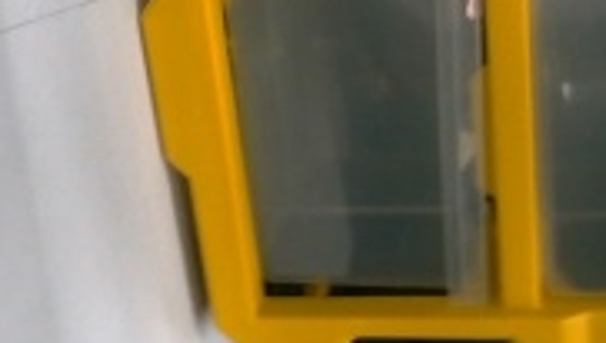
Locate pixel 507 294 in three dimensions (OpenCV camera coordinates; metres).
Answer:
(0.065, 0.039, 0.247)

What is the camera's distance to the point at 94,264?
0.191 meters

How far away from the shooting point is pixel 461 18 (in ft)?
0.719

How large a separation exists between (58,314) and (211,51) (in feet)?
0.309

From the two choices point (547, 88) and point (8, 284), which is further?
point (547, 88)

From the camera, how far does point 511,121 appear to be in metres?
0.228

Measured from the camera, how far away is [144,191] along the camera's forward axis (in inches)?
8.86

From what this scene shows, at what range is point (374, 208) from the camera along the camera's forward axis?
0.248m

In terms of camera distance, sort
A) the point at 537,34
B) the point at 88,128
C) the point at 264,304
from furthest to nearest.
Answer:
the point at 264,304 → the point at 537,34 → the point at 88,128

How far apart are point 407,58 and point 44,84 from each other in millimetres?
113

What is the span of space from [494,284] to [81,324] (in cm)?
13.6

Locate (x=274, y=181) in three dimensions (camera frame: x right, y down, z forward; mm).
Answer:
(-10, 3, 251)

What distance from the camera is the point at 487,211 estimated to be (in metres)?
0.241

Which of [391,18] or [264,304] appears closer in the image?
[391,18]

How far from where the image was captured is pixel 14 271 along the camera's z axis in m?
0.155

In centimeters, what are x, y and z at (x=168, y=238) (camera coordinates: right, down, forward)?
(-4.6, 2.2, 24.2)

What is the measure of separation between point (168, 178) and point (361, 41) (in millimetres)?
79

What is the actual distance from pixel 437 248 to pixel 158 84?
10.7 centimetres

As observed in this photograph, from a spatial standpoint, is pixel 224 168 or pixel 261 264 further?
pixel 261 264

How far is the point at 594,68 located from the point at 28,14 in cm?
16.4

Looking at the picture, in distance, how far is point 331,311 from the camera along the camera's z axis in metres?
0.256

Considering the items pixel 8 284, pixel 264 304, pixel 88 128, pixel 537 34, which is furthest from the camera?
pixel 264 304

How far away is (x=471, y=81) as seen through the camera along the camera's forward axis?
226mm
